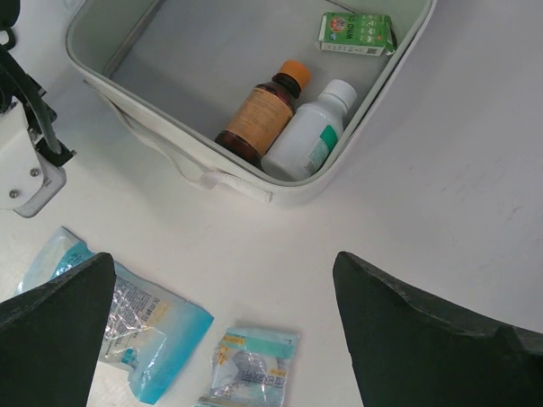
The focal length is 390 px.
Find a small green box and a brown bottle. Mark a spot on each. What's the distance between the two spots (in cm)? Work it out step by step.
Small green box: pixel (355, 33), depth ~ 35.7 cm
Brown bottle: pixel (252, 130), depth ~ 32.8 cm
Offset across the image ~ 13.8 cm
Depth offset = 35.7 - 32.8 = 2.9 cm
Straight-line distance = sqrt(offset across the image**2 + depth offset**2) = sqrt(13.8**2 + 2.9**2) = 14.1 cm
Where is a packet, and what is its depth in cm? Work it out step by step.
Position in the image: (242, 403)
Opposite edges: (212, 375), (284, 387)
Apparent size = sqrt((284 - 212)**2 + (387 - 375)**2) = 73 px
Real size ~ 6.2 cm
Depth = focal length * real size / apparent size = 390 * 6.2 / 73 = 33.1 cm
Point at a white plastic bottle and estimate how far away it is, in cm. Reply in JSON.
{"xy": [305, 143], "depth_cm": 32.1}
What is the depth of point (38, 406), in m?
0.088
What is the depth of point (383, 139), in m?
0.367
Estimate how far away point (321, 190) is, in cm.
35.8
